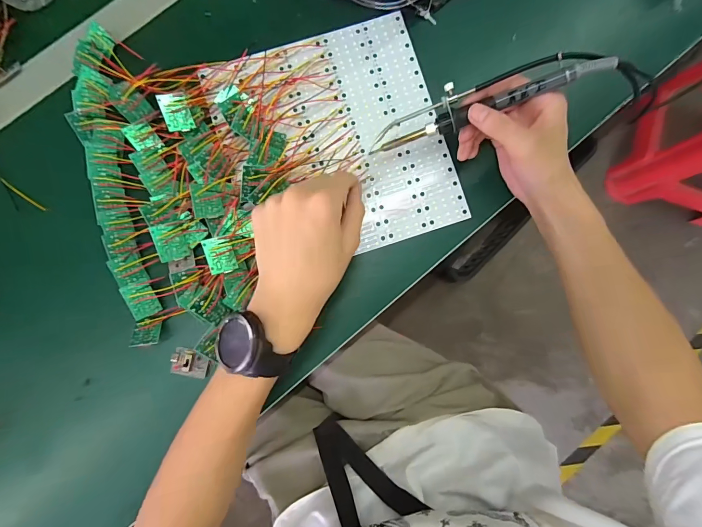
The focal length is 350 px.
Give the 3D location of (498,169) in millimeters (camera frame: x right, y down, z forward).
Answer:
(158, -101, 378)

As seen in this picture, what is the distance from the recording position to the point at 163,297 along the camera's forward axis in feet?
1.167

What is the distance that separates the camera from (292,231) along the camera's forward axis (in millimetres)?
273

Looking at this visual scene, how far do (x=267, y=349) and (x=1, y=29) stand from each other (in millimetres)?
457

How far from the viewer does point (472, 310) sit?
1.084 metres

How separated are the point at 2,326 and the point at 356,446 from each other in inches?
16.47

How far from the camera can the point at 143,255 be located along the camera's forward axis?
0.360m

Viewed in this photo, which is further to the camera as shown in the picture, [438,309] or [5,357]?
[438,309]

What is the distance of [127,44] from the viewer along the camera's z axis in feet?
1.213

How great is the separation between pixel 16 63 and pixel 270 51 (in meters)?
0.268

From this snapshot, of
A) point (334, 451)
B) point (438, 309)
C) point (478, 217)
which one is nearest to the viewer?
point (478, 217)

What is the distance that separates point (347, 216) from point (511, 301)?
100.5cm

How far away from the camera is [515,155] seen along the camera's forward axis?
12.45 inches

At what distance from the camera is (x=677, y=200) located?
43.77 inches

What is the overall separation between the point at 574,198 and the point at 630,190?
115.2 cm

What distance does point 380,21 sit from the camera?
0.388 meters

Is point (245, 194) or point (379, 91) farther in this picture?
point (379, 91)

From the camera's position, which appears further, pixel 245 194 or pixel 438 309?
pixel 438 309

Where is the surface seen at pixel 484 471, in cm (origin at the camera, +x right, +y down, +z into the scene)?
(15.6, 24.3, 41.2)

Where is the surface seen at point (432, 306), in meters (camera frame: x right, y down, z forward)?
(0.249, 0.130, 1.080)

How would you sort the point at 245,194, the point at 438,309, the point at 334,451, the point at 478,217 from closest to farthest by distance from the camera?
1. the point at 245,194
2. the point at 478,217
3. the point at 334,451
4. the point at 438,309

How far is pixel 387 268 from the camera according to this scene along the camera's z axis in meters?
0.372

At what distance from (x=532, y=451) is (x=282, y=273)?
0.418 meters
